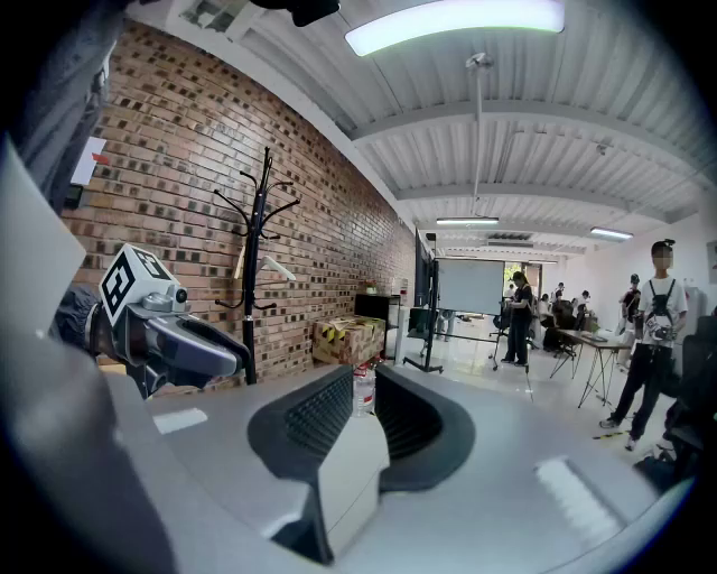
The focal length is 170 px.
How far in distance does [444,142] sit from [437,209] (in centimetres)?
192.9

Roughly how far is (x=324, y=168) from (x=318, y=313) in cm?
127.5

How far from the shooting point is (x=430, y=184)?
99.55 inches

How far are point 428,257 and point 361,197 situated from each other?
3.341 ft

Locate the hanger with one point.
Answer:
[269, 264]

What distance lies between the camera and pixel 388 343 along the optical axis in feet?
5.754

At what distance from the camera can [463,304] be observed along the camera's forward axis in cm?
260.0

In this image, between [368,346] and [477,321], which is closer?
[368,346]

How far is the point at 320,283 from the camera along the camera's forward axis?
1.433 m

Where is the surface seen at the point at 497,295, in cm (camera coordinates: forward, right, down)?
(232.7, 222.9, 20.3)

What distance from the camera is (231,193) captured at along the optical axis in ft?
2.422

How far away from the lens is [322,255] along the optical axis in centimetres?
141.4

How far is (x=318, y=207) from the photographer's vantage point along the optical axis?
1.318 m

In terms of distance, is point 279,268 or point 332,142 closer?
point 279,268

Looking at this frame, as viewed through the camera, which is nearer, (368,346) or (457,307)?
(368,346)

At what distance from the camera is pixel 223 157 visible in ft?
2.122

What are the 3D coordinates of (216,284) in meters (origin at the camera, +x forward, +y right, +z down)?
(0.740, -0.767, 0.006)

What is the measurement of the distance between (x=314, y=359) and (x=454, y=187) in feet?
10.252
